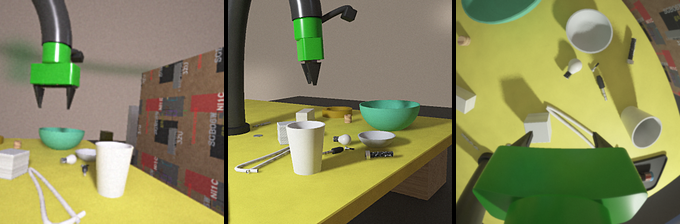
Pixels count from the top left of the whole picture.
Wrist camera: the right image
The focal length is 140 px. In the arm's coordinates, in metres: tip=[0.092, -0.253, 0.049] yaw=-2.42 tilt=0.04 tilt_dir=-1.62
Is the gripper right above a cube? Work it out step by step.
Cube: at (539, 127)
Going straight down, the gripper lands at: (562, 98)
Gap right in the picture ≈ -0.045 m
Gap up in the picture ≈ -0.043 m
Picture right, in the arm's axes = (cos(yaw), sin(yaw)) = (cos(-2.42), sin(-2.42)) = (-0.751, -0.661)
Picture up, in the arm's axes = (-sin(yaw), cos(yaw)) = (0.661, -0.751)
Move = gap right × picture right + gap up × picture up = -0.045 × (-0.751, -0.661) + (-0.043) × (0.661, -0.751) = (0.005, 0.062) m
Target = tip + move = (0.092, -0.253) + (0.005, 0.062) = (0.097, -0.191) m
Distance to move = √(0.005² + 0.062²) = 0.062 m
Lined up (within 0.02 m)? 0.062 ≥ 0.02, so no
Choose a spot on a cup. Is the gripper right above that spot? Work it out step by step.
Cup: at (644, 130)
Going straight down, the gripper lands at: (562, 98)
Gap right in the picture ≈ 0.182 m
Gap up in the picture ≈ -0.056 m
Picture right, in the arm's axes = (cos(yaw), sin(yaw)) = (cos(-2.42), sin(-2.42)) = (-0.751, -0.661)
Picture up, in the arm's axes = (-sin(yaw), cos(yaw)) = (0.661, -0.751)
Move = gap right × picture right + gap up × picture up = 0.182 × (-0.751, -0.661) + (-0.056) × (0.661, -0.751) = (-0.174, -0.078) m
Target = tip + move = (0.092, -0.253) + (-0.174, -0.078) = (-0.082, -0.331) m
Distance to move = √((-0.174)² + (-0.078)²) = 0.191 m
Lined up (within 0.02 m)? 0.191 ≥ 0.02, so no
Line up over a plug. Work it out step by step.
Plug: at (601, 86)
Going straight down, the gripper lands at: (562, 98)
Gap right in the picture ≈ 0.078 m
Gap up in the picture ≈ 0.031 m
Picture right, in the arm's axes = (cos(yaw), sin(yaw)) = (cos(-2.42), sin(-2.42)) = (-0.751, -0.661)
Picture up, in the arm's axes = (-sin(yaw), cos(yaw)) = (0.661, -0.751)
Move = gap right × picture right + gap up × picture up = 0.078 × (-0.751, -0.661) + 0.031 × (0.661, -0.751) = (-0.038, -0.075) m
Target = tip + move = (0.092, -0.253) + (-0.038, -0.075) = (0.054, -0.328) m
Distance to move = √((-0.038)² + (-0.075)²) = 0.084 m
Lined up already (within 0.02 m)? 0.084 ≥ 0.02, so no
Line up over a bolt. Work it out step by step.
Bolt: at (594, 67)
Going straight down, the gripper lands at: (562, 98)
Gap right in the picture ≈ 0.063 m
Gap up in the picture ≈ 0.067 m
Picture right, in the arm's axes = (cos(yaw), sin(yaw)) = (cos(-2.42), sin(-2.42)) = (-0.751, -0.661)
Picture up, in the arm's axes = (-sin(yaw), cos(yaw)) = (0.661, -0.751)
Move = gap right × picture right + gap up × picture up = 0.063 × (-0.751, -0.661) + 0.067 × (0.661, -0.751) = (-0.003, -0.092) m
Target = tip + move = (0.092, -0.253) + (-0.003, -0.092) = (0.089, -0.345) m
Distance to move = √((-0.003)² + (-0.092)²) = 0.092 m
Lined up already (within 0.02 m)? 0.092 ≥ 0.02, so no
